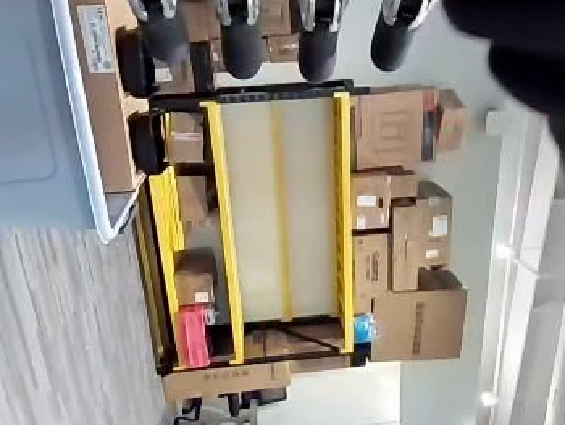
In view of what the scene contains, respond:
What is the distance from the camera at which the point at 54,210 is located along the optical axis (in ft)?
2.583

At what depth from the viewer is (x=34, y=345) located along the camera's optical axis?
55.82 inches

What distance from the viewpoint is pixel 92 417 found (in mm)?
1834

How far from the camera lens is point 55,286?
158.8 cm

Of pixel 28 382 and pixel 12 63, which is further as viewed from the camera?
pixel 28 382

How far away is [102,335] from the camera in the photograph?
1996 mm

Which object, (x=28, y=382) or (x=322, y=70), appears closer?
(x=322, y=70)

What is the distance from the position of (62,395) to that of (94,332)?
1.156ft

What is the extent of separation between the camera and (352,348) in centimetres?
280.5

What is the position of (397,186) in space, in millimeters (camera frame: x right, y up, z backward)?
(572, 130, -2500)

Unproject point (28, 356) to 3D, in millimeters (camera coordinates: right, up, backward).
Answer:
(-701, -396, -1382)

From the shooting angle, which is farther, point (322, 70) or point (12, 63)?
point (12, 63)

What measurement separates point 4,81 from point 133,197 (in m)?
0.339

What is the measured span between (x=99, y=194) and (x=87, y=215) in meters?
0.041

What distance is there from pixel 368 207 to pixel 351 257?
287 mm

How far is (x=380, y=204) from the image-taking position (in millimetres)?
2510

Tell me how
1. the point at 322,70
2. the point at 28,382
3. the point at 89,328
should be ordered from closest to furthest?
the point at 322,70, the point at 28,382, the point at 89,328

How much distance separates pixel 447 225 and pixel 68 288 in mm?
1795

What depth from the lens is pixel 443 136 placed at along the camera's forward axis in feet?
8.076

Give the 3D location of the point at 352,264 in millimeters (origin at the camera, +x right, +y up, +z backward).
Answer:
(366, -270, -2631)

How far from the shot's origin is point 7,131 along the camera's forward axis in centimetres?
73.6

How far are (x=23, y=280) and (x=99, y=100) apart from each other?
0.801 m

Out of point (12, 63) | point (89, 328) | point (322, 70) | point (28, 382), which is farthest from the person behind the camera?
point (89, 328)
